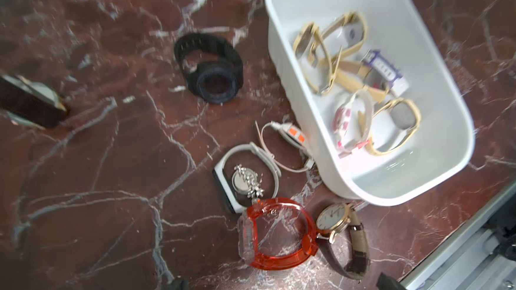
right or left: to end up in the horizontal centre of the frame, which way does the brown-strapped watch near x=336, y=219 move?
left
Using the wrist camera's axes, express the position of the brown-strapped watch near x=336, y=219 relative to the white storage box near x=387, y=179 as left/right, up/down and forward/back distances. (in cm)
left by 6.7 centimetres, down by 3.5 centimetres, back by 3.2 centimetres
